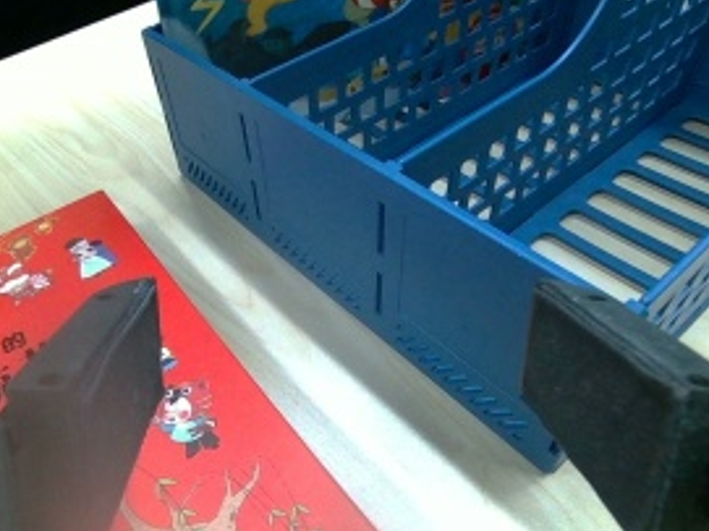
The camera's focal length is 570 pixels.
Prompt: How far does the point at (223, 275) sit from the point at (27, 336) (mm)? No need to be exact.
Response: 93

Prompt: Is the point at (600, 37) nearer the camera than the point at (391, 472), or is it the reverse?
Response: point at (391, 472)

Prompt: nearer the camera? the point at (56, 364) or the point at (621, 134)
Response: point at (56, 364)

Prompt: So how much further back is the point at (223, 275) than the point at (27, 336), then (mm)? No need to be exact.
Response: 60

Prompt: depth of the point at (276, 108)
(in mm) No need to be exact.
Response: 217

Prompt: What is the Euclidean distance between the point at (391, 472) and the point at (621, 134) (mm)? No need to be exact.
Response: 228

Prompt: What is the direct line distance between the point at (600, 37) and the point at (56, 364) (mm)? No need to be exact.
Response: 246

